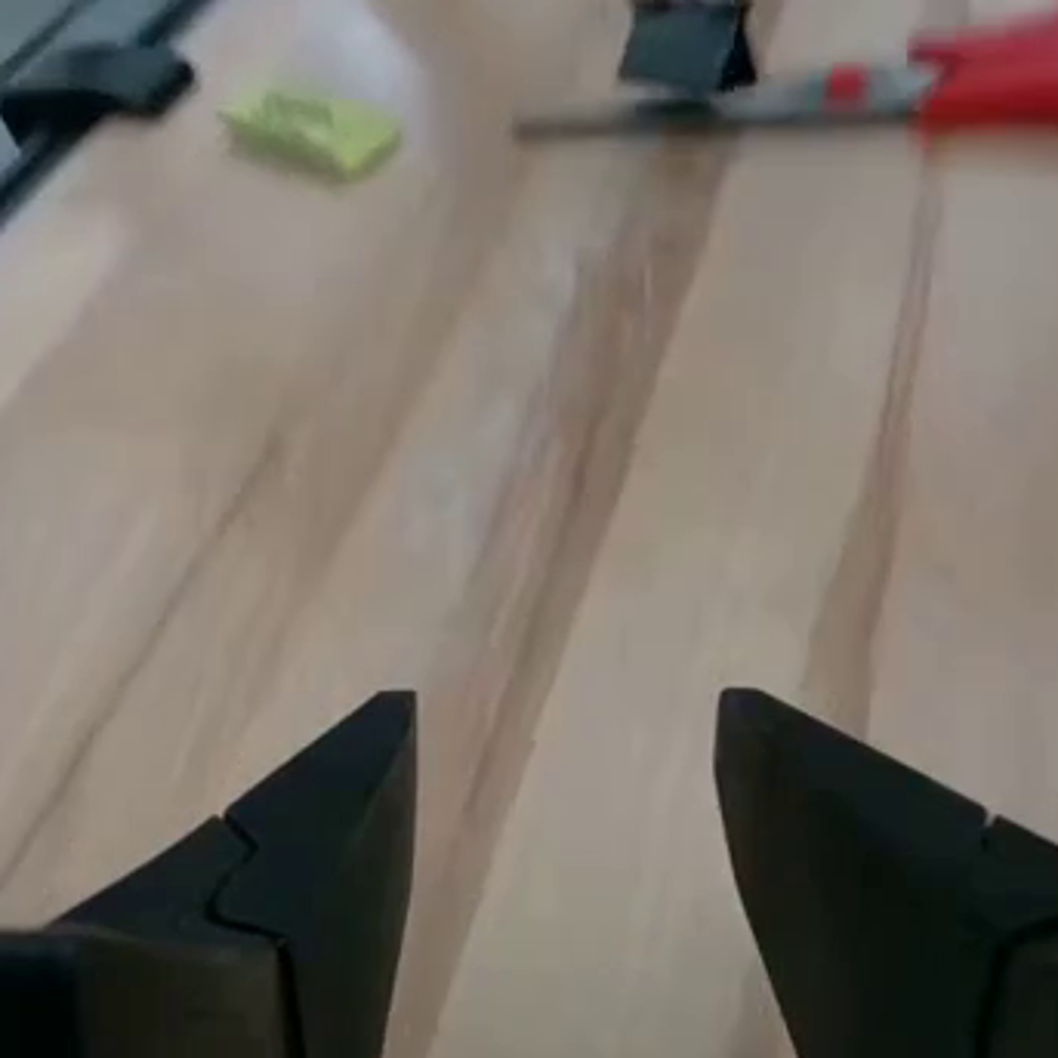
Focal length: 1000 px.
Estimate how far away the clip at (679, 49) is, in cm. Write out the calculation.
Real size ≈ 3.1 cm
Endpoints: (624, 49), (751, 49)
Size in the image = 751 - 624 = 127 px
Depth = focal length × real size / size in the image = 1000 × 3.1 / 127 = 24.4 cm
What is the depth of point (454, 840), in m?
0.15
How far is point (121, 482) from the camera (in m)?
0.20
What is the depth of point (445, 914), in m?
0.14
